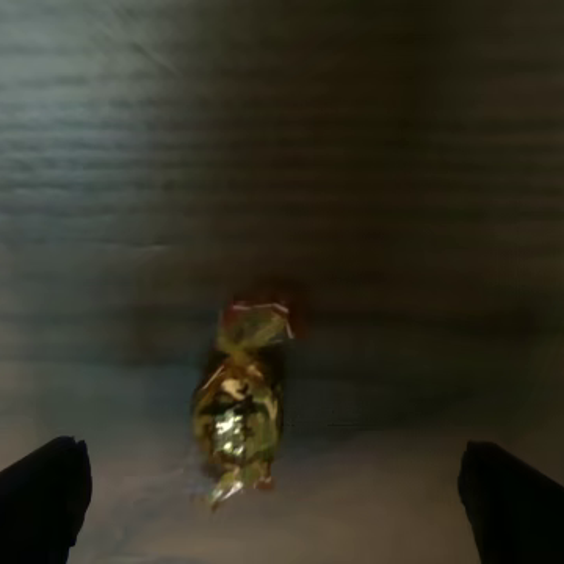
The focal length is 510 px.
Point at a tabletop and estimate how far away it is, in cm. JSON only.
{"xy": [535, 187], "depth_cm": 11.0}
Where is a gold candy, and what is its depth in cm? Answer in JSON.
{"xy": [238, 403], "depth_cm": 11.2}
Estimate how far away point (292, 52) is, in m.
0.10
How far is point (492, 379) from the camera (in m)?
0.13
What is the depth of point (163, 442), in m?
0.13
